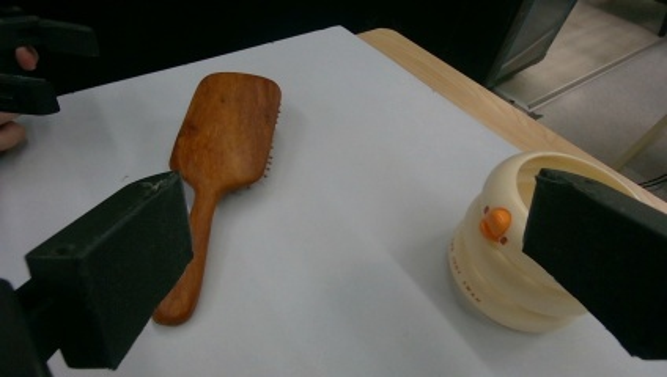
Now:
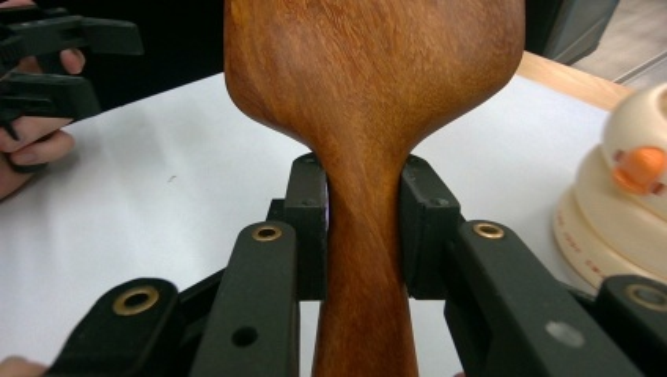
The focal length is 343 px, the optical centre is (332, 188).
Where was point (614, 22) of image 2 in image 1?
[561, 35]
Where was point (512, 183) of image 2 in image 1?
[425, 206]
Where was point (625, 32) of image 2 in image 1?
[570, 45]
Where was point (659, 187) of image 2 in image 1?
[505, 240]
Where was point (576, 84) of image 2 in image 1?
[499, 113]
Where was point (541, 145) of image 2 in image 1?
[456, 173]
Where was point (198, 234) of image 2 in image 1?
hidden
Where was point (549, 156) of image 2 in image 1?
[460, 184]
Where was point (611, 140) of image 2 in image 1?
[485, 196]
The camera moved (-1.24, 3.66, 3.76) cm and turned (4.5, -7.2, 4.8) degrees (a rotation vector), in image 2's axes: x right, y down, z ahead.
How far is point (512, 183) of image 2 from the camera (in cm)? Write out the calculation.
Match in image 1: (425, 206)
Lens distortion: small
Corrected for the turn = (425, 206) rotated by (-4.5, 7.2, -4.8) degrees = (476, 224)
Parallax in y = 224 - 183 = 41 px
Pixels from centre = 224 - 188 = 36 px
Depth = (focal length * move down - pixels from centre * move ahead) / parallax = (343 * 3.66 - 36 * 3.76) / 41 = (1255.38 - 135.36) / 41 = 1120.02 / 41 = 27.3 cm
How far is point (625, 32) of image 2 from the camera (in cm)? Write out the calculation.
Match in image 1: (570, 45)
Lens distortion: small
Corrected for the turn = (570, 45) rotated by (-4.5, 7.2, -4.8) degrees = (617, 41)
Parallax in y = 41 - 32 = 9 px, too small to triangulate
Depth ≈ 207.0 cm
